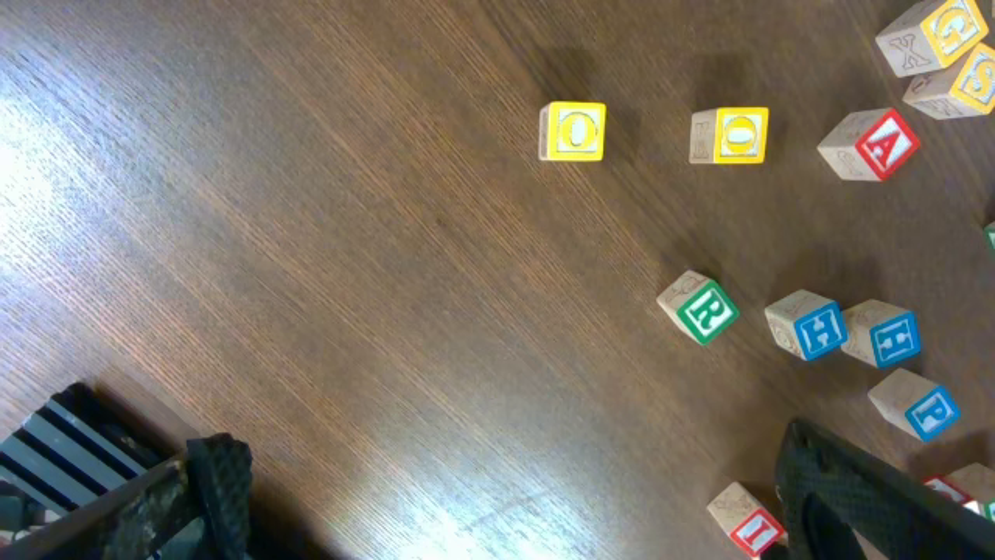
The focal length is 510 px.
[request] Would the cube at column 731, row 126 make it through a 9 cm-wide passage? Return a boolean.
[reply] true
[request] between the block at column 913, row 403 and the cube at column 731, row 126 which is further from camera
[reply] the block
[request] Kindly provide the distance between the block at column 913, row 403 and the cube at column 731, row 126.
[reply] approximately 22.6 cm
